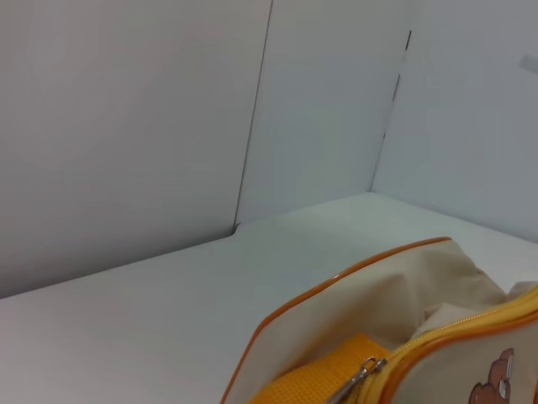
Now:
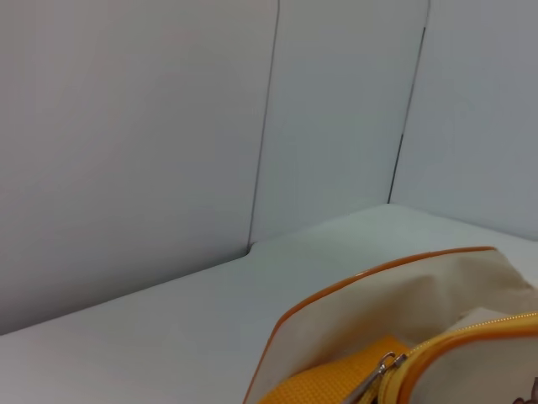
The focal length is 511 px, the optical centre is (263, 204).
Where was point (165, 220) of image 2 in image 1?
[155, 199]
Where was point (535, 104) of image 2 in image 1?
[513, 104]
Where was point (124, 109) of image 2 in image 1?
[122, 90]
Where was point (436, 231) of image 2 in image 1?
[413, 221]
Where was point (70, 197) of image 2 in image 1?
[67, 172]
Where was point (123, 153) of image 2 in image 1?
[119, 132]
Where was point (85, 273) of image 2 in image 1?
[78, 245]
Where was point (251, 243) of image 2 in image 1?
[237, 224]
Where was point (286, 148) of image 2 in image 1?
[274, 134]
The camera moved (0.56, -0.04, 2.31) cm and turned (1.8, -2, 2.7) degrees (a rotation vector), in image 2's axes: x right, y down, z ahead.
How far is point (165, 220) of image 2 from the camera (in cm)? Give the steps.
In image 1: (155, 199)
Lens distortion: small
Corrected for the turn = (155, 199) rotated by (-1.8, 2, -2.7) degrees = (174, 220)
Shift in x = 174 − 165 = 9 px, too small to triangulate
Depth ≈ 49.3 cm
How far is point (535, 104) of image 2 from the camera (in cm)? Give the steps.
In image 1: (513, 104)
Lens distortion: small
Corrected for the turn = (513, 104) rotated by (-1.8, 2, -2.7) degrees = (529, 107)
Shift in x = 529 − 535 = -6 px, too small to triangulate
Depth ≈ 78.7 cm
